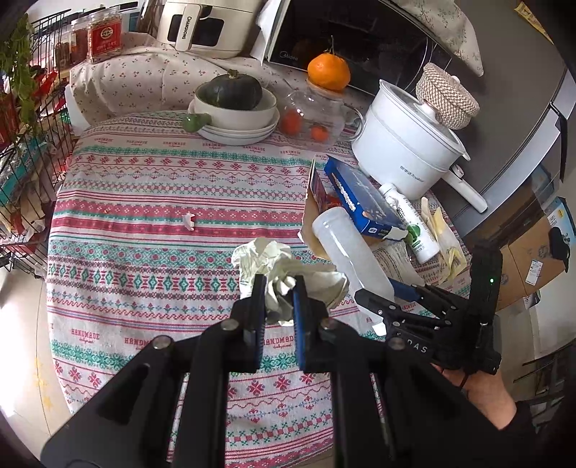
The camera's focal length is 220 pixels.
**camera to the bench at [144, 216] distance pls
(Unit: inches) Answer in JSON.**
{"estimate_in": 9.6}

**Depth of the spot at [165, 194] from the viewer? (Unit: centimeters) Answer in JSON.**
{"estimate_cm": 27.1}

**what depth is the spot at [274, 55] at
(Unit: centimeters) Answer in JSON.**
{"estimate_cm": 35.3}

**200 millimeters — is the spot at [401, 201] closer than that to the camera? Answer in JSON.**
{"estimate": false}

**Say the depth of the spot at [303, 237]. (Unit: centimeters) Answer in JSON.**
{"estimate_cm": 26.3}

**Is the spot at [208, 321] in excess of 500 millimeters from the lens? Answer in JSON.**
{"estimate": false}

